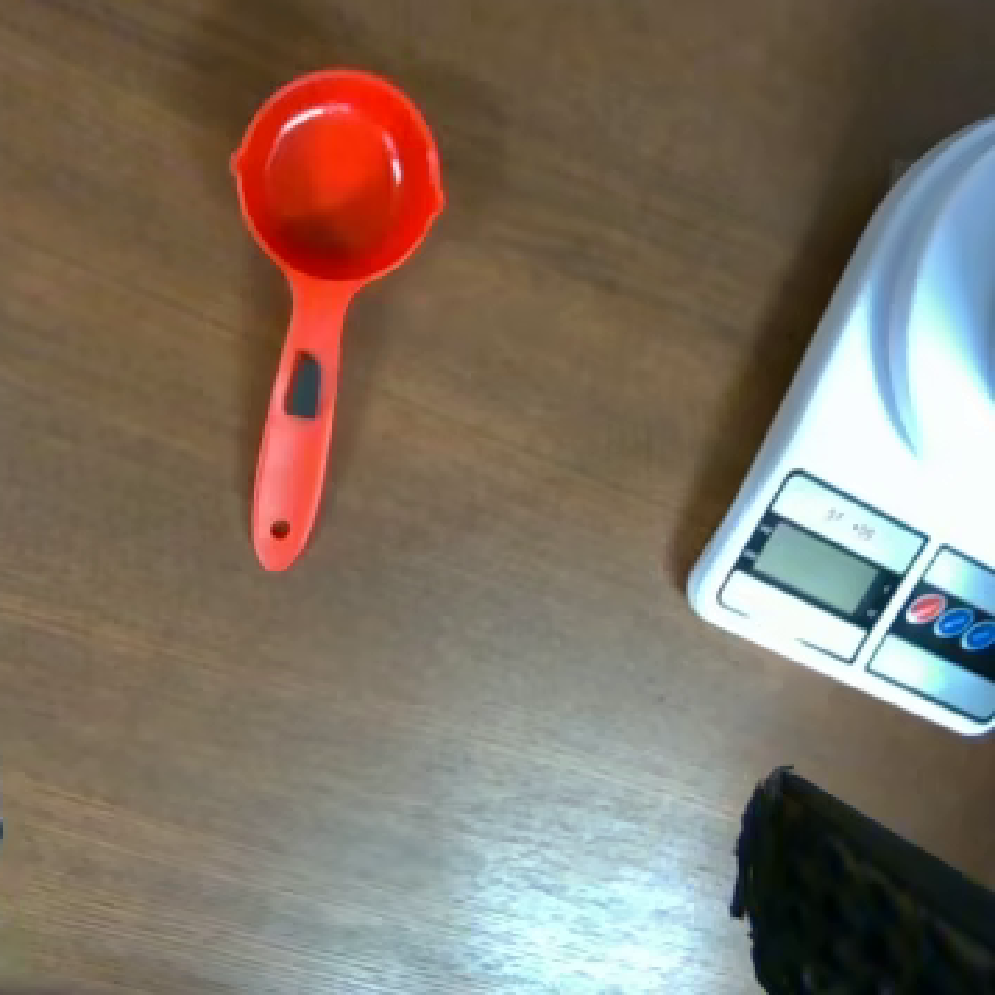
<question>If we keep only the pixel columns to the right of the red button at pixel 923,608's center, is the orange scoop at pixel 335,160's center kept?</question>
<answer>No</answer>
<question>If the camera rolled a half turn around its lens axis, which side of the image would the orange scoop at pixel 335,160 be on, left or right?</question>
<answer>Right</answer>
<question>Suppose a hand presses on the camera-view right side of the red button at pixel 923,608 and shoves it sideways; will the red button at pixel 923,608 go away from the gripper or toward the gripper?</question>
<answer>Toward the gripper</answer>
